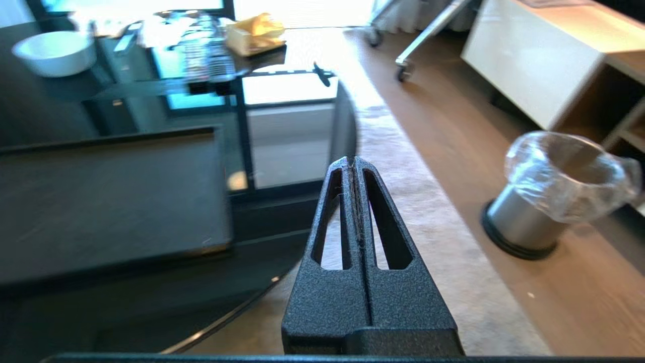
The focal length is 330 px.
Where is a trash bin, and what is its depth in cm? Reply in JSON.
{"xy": [572, 182], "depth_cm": 74.5}
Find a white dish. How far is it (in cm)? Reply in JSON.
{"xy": [57, 53], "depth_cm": 67.8}
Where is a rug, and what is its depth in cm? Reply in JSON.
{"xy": [498, 333], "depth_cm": 81.1}
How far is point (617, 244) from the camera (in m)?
1.023
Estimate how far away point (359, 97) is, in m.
1.491
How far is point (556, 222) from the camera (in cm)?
86.7
